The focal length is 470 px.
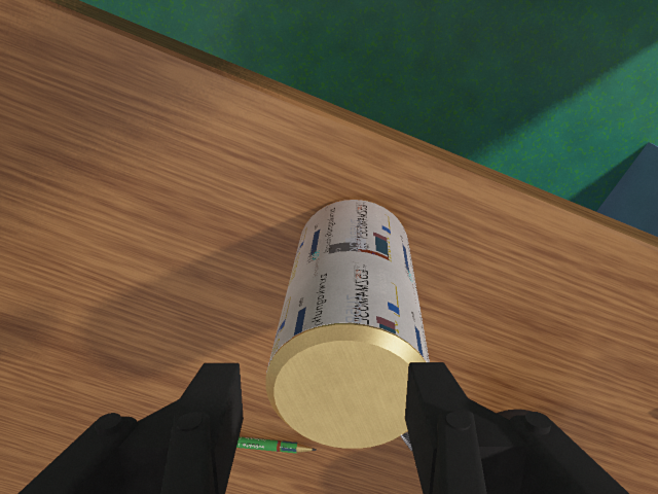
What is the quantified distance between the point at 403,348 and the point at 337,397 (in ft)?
0.111

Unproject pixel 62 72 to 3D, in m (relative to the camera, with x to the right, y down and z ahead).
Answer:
(-0.142, -0.092, 0.247)

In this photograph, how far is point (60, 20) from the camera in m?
0.235

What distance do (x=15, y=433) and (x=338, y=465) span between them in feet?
0.903

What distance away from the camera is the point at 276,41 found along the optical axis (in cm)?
102.3

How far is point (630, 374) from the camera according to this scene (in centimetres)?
32.2

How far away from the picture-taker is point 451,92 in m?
1.051

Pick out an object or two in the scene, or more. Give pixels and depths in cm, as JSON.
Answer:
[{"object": "can", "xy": [348, 329], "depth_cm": 16.8}]

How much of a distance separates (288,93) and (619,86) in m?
1.045

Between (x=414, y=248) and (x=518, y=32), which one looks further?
(x=518, y=32)

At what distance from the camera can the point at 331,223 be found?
0.244 m

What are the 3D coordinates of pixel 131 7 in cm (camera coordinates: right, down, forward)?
(-42.8, -51.7, 100.9)

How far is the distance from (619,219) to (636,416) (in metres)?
0.882

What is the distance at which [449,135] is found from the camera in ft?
3.602

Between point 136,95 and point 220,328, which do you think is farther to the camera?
point 220,328

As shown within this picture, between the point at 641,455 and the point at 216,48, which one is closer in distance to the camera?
the point at 641,455

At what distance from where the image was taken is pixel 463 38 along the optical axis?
39.22 inches

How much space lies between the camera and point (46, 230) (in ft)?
0.970
